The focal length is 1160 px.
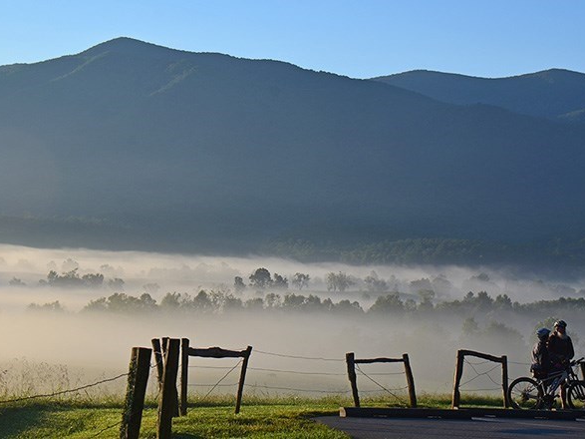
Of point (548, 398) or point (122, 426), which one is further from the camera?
point (548, 398)

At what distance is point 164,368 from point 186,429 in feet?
10.4

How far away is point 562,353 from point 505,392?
1.88 m

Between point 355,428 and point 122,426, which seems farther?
point 355,428

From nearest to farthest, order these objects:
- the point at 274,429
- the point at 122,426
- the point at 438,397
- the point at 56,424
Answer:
1. the point at 122,426
2. the point at 274,429
3. the point at 56,424
4. the point at 438,397

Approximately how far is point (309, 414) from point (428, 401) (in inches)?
354

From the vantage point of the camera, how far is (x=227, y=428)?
23480 millimetres

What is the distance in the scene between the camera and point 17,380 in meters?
42.5

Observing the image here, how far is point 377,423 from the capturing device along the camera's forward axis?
25.3m

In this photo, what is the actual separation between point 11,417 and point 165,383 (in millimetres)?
13056

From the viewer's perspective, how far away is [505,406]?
31875 millimetres

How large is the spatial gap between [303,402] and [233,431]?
1291 centimetres

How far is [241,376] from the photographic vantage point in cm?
2936

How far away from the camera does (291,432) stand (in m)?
22.6

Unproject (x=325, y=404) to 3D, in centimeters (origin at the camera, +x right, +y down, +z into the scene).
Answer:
(97, 544, 3399)

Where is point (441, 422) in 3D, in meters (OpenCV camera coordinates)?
(3.38, 4.58, 26.10)

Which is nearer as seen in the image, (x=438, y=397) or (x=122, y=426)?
(x=122, y=426)

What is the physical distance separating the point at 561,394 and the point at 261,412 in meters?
8.59

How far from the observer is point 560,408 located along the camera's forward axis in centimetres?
3150

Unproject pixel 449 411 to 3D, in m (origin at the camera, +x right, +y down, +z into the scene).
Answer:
(3.77, 4.59, 27.66)

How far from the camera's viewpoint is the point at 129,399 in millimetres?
19273

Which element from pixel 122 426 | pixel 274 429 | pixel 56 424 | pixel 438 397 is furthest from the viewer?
pixel 438 397

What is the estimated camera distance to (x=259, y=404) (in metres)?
35.0
